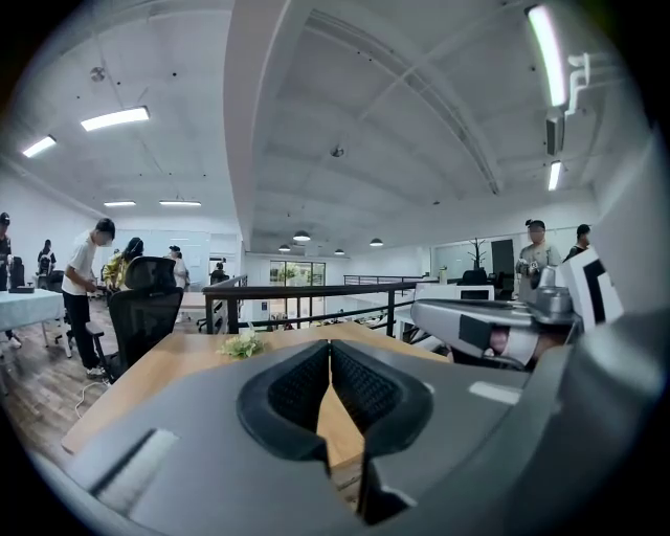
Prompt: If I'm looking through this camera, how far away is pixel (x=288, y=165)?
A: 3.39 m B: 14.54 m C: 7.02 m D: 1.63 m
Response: A

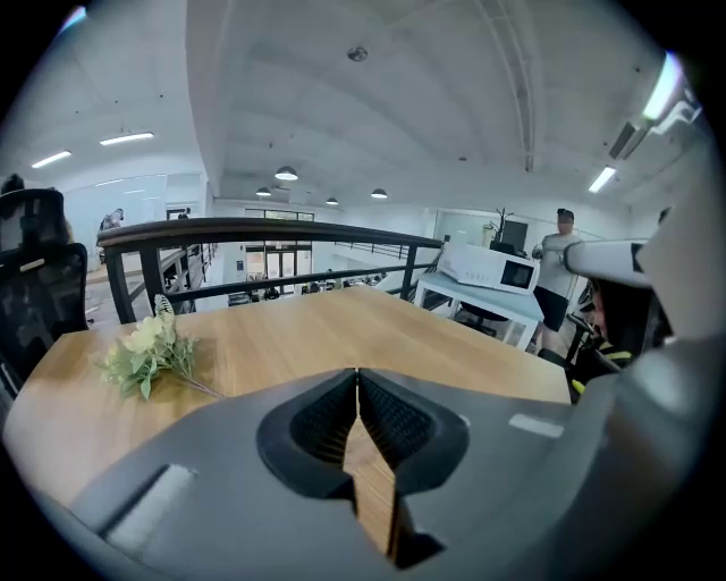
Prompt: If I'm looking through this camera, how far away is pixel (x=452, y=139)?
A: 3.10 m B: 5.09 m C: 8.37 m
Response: A

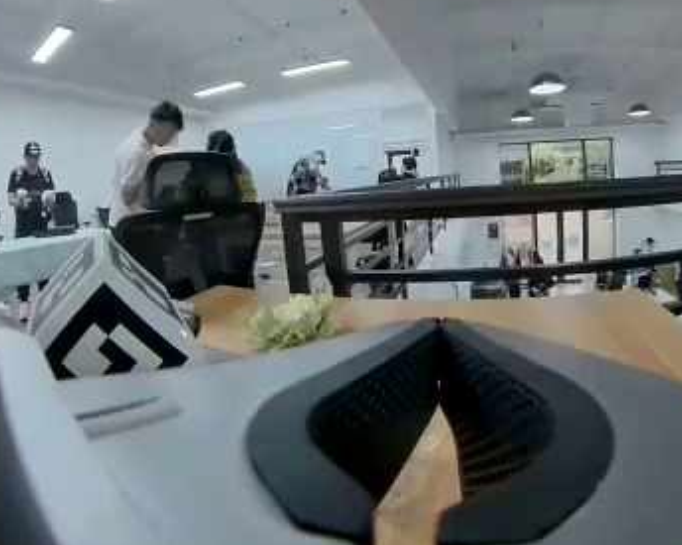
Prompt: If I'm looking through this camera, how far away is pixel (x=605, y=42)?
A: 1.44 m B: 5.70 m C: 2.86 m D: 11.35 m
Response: C

